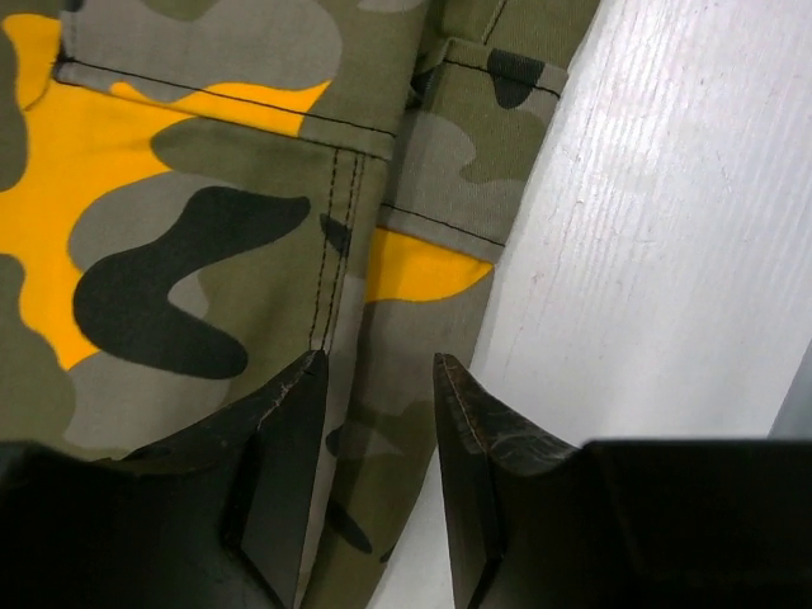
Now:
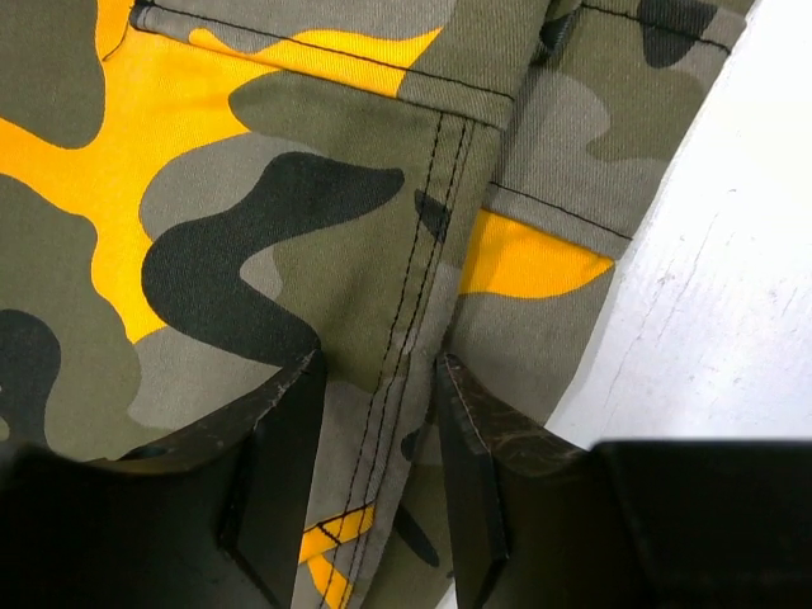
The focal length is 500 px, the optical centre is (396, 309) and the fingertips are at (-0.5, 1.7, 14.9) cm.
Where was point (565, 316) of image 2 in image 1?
[457, 314]
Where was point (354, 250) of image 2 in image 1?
[272, 269]
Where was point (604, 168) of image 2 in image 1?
[475, 188]
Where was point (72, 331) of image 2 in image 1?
[3, 365]
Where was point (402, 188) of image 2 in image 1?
[309, 213]
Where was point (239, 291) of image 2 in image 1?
[168, 313]
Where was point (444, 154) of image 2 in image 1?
[342, 182]
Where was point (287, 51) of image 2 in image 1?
[201, 100]
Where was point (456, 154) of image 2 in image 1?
[351, 182]
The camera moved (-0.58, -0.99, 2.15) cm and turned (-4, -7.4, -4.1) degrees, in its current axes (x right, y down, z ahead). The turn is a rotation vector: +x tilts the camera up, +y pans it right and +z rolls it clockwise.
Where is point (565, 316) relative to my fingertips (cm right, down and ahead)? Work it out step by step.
In image 1: (457, 314)
Lens distortion: small
Corrected for the turn = (457, 314) rotated by (4, 7.4, 4.1) degrees = (525, 286)
Shift in x = 525 - 565 = -40 px
Pixels from centre = 525 - 396 = 129 px
Depth = (focal length · move right - pixels from centre · move ahead) / shift = (500 · (-0.58) - 129 · 2.15) / (-40) = (-290 - 277.35) / (-40) = -567.35 / (-40) = 14.2 cm
Right of the camera = (x - centre x) · depth / focal length = (565 - 396) · 14.2 / 500 = 4.8 cm
Down from the camera = (y - centre y) · depth / focal length = (316 - 309) · 14.2 / 500 = 0.2 cm
Offset = (right, down, depth) - fingertips = (4.8, 0.2, 14.2) - (-0.5, 1.7, 14.9) = (5.3, -1.5, -0.7) cm
Would closing now pinch that exact spot? no
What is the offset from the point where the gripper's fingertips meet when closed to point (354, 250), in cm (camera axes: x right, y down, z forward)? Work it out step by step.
In image 1: (272, 269)
Lens distortion: small
Corrected for the turn = (272, 269) rotated by (4, 7.4, 4.1) degrees = (342, 229)
Shift in y = 229 - 250 = -21 px
Pixels from centre = 229 - 309 = -80 px
Depth = (focal length · move down - pixels from centre · move ahead) / shift = (500 · (-0.99) - (-80) · 2.15) / (-21) = (-495 - (-172)) / (-21) = -323 / (-21) = 15.4 cm
Right of the camera = (x - centre x) · depth / focal length = (354 - 396) · 15.4 / 500 = -1.3 cm
Down from the camera = (y - centre y) · depth / focal length = (250 - 309) · 15.4 / 500 = -1.8 cm
Offset = (right, down, depth) - fingertips = (-1.3, -1.8, 15.4) - (-0.5, 1.7, 14.9) = (-0.8, -3.5, 0.5) cm
Would closing now pinch that exact spot? no
